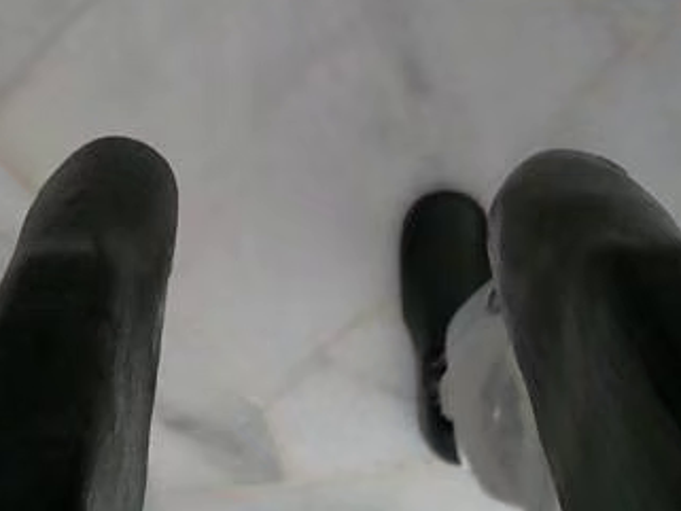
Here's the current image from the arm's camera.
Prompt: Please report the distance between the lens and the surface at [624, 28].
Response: 61.7 cm.

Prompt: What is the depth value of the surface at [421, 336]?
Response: 63.4 cm.

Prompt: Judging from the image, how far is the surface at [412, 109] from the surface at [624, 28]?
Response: 16.1 cm.

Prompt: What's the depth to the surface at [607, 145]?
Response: 63.0 cm.

